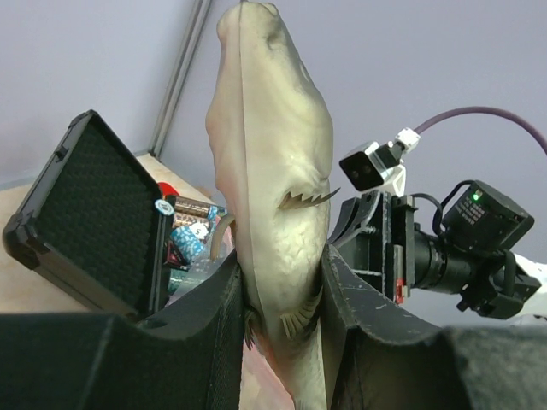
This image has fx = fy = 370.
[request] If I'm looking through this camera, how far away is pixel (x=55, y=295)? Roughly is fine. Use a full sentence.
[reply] Seen from the camera, pixel (x=55, y=295) lies at a depth of 55cm.
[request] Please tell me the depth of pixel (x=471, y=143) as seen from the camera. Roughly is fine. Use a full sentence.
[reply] From where the picture was taken, pixel (x=471, y=143) is about 68cm away.
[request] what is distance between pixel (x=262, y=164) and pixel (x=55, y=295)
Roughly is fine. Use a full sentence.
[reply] The Euclidean distance from pixel (x=262, y=164) to pixel (x=55, y=295) measures 56cm.
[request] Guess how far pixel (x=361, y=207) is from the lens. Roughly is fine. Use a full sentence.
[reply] The range from the camera to pixel (x=361, y=207) is 34cm.
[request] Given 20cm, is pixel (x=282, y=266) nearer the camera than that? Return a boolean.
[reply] True
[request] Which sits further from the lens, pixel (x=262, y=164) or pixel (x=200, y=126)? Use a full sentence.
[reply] Given pixel (x=200, y=126) and pixel (x=262, y=164), the farther one from the lens is pixel (x=200, y=126).
